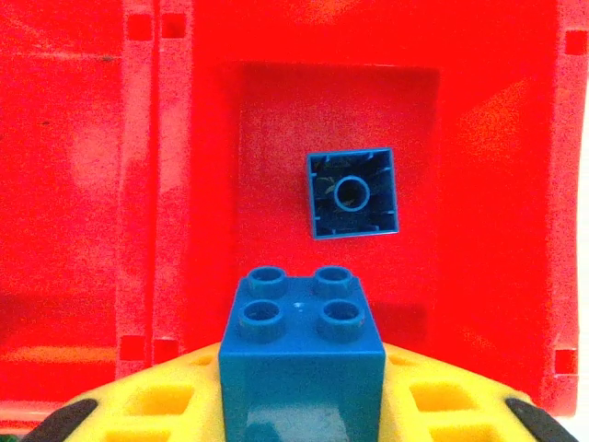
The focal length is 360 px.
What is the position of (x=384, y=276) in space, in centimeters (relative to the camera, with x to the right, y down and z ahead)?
(4.4, 2.5, 17.8)

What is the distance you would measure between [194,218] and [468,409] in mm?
80

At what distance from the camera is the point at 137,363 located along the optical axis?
10.1 centimetres

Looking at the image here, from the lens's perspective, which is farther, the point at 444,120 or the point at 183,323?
the point at 444,120

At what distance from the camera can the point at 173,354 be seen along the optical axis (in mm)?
100

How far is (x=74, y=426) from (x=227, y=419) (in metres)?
0.027

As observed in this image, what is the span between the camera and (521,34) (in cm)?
11.2

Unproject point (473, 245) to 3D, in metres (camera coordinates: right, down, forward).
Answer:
(0.071, 0.008, 0.142)

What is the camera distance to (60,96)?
175 mm

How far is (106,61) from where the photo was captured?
175 mm

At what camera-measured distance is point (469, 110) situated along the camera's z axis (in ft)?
0.477

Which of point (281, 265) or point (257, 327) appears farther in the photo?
point (281, 265)

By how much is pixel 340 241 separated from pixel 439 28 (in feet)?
0.323

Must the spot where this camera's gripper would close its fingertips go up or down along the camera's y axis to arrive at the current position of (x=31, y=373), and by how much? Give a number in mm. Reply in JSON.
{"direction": "down", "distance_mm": 35}

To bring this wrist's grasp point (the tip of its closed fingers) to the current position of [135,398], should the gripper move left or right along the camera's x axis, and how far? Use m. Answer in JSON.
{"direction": "left", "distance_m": 0.030}

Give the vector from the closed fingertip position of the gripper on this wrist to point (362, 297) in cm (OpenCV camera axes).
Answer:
(1.5, -1.8, -0.9)

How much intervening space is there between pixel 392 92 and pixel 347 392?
148mm

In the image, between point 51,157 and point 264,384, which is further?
point 51,157

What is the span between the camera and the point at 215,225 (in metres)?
0.131

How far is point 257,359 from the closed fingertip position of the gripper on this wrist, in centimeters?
3.0

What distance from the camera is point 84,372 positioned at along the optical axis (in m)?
0.171

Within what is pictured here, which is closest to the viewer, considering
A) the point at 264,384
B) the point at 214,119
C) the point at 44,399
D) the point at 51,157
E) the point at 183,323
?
the point at 264,384

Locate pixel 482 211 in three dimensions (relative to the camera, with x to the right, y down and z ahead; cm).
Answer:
(7.1, -0.5, 13.6)

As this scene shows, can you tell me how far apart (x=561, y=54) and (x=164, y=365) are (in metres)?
0.131

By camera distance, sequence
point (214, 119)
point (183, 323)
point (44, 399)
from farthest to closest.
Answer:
point (44, 399)
point (214, 119)
point (183, 323)

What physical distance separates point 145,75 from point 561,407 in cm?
14.9

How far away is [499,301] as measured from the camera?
12.5cm
